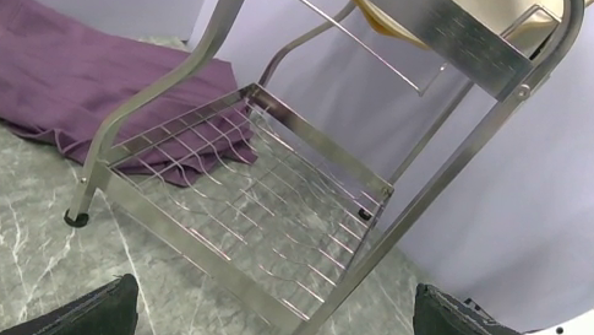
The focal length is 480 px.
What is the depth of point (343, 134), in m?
0.81
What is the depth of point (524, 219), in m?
0.71
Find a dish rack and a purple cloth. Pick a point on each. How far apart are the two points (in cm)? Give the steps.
Dish rack: at (277, 226), depth ≈ 66.8 cm
Purple cloth: at (21, 63), depth ≈ 55.0 cm
Gap in the image plane ≈ 34.7 cm
Depth gap = 66.8 - 55.0 = 11.8 cm
Total distance = sqrt(gap in the image plane^2 + depth gap^2) = sqrt(34.7^2 + 11.8^2) = 36.7 cm
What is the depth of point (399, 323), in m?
0.66
